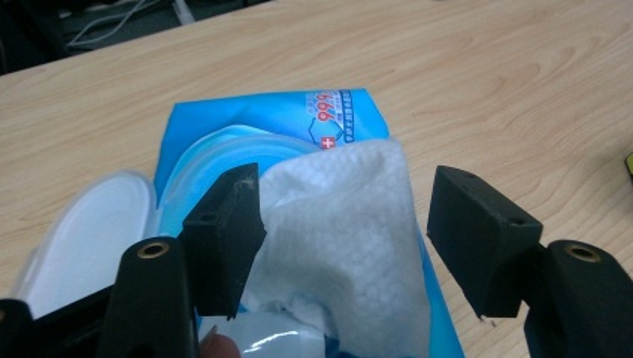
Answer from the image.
measured depth of the soft white wipe near x=351, y=239 (millimetres): 97
distance from camera to the spot at x=266, y=118 (millimetres): 166
camera-to-spot at x=330, y=179 distance (millimetres): 101
